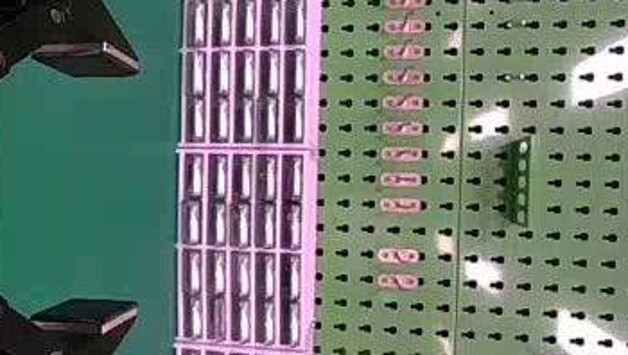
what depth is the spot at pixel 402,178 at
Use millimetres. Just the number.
755
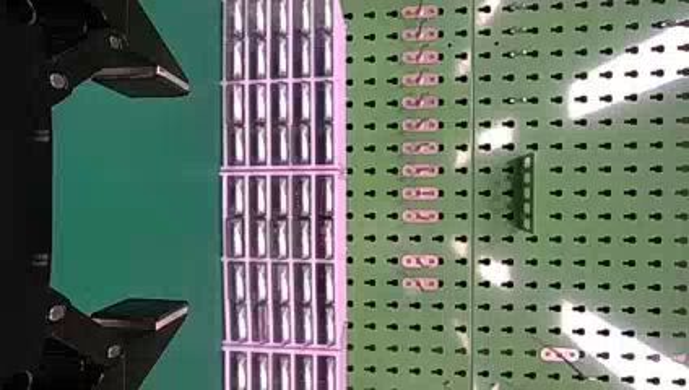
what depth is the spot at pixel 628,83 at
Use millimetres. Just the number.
724
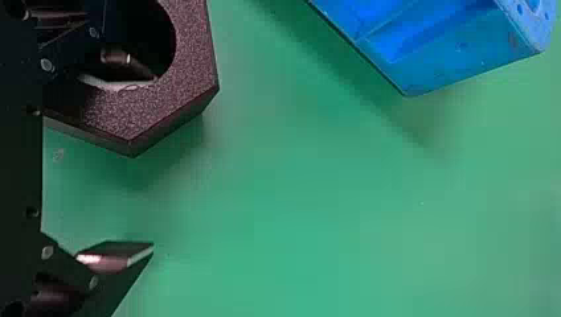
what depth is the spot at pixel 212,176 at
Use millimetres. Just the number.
193
